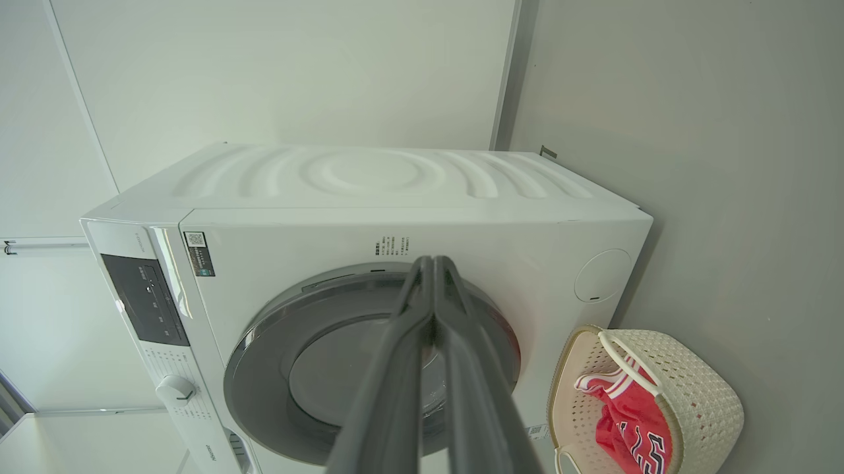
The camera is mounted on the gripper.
The basket located at (699, 403) is where the white dial has to end up. Which way does it move, left or right?
Answer:
right
Does the white dial measure narrower than 8 centimetres? Return a boolean.
Answer:
true
